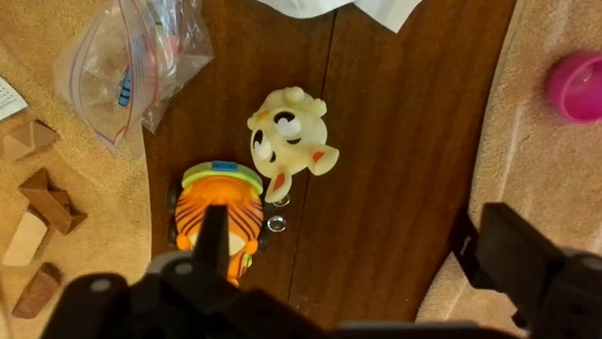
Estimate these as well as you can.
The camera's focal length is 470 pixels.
What's the spatial distance between the spot at [421, 197] and the spot at [471, 184]? Measure in inches. No need to be exact.
=> Roughly 2 inches.
How far into the scene is the spot at [368, 60], counting from the camera? Measure in inches. No need to be exact.
=> Roughly 15 inches.
Is distance camera to the spot at [280, 133] smaller than 6 inches?
=> No.
What's the depth of the spot at [471, 184] in this frame? Measure in inches. No need to be exact.
=> Roughly 19 inches.
What's the distance between the spot at [202, 310] and the spot at [280, 133]? Measure in inches. No need to be exact.
=> Roughly 9 inches.
